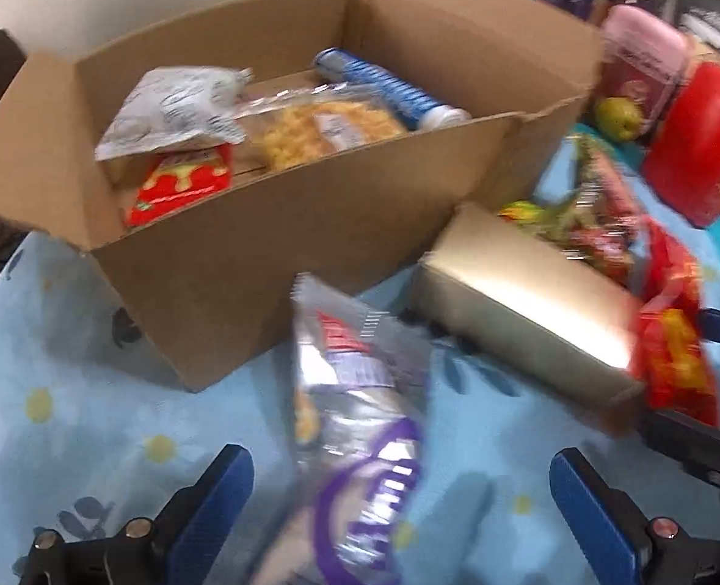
Looking at this photo, what's the depth of point (292, 107)? [m] 0.203
Does point (583, 254) fall at a range of less than 0.07 m from the camera? No
Estimate the extra distance from the camera to point (214, 133) compared with point (656, 321). [m] 0.067
Give the depth of point (532, 551) relative to the camera. [m] 0.104
Is point (372, 475) less than 0.2 m away from where the picture was taken? Yes
